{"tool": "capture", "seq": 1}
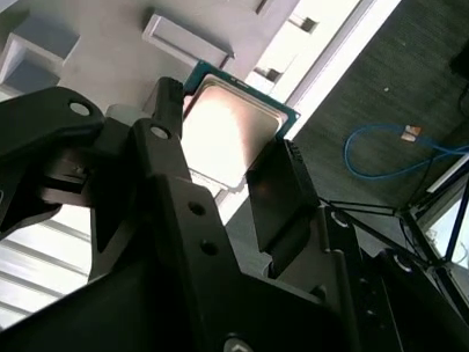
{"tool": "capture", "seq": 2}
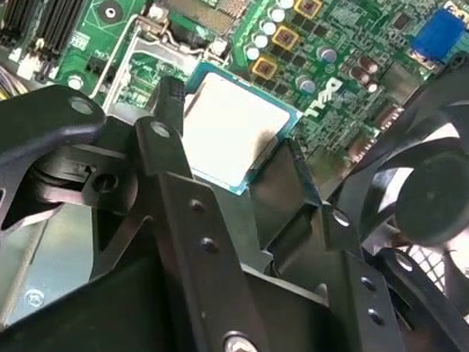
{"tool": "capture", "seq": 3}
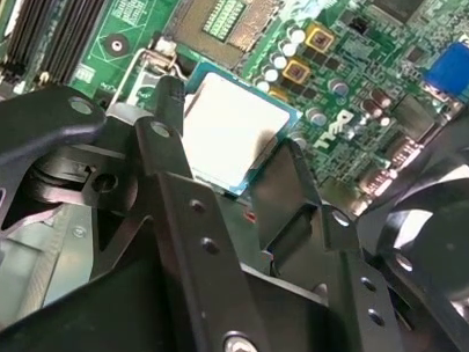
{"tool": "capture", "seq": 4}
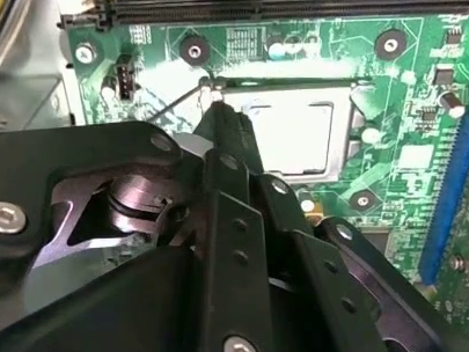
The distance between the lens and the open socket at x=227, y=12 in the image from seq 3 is 0.211 m.
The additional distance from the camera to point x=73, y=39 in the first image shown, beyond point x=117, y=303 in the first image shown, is 0.207 m.
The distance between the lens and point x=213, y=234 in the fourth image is 0.086 m.
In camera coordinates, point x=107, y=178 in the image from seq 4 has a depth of 0.097 m.
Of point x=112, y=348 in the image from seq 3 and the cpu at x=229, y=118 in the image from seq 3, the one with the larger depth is the cpu at x=229, y=118 in the image from seq 3.
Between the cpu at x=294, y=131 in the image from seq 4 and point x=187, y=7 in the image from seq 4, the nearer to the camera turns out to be point x=187, y=7 in the image from seq 4.
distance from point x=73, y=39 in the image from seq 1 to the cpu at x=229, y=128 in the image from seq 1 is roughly 0.175 m
